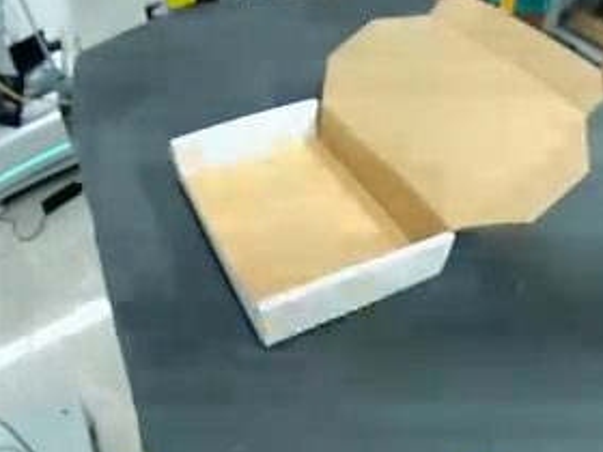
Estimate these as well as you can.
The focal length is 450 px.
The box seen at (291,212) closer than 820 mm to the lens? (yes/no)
Yes
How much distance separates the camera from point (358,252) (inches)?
Depth: 13.2 in.
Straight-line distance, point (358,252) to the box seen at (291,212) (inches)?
Just about 2.7 in.
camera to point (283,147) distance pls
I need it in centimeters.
Depth: 42.9 cm.
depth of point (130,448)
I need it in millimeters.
941 mm.
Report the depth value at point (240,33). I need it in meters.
Point (240,33) sits about 0.668 m away.
